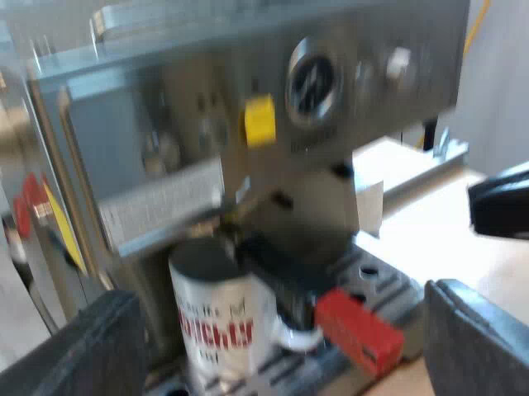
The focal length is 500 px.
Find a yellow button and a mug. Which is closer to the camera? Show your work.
Yellow button: at (259, 113), depth ≈ 27.5 cm
Mug: at (232, 325), depth ≈ 38.0 cm
Depths: 27.5 < 38.0
Answer: yellow button
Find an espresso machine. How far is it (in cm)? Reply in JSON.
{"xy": [202, 117], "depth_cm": 25.4}
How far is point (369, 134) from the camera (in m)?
0.35
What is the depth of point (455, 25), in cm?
35.6
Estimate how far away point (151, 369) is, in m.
0.42
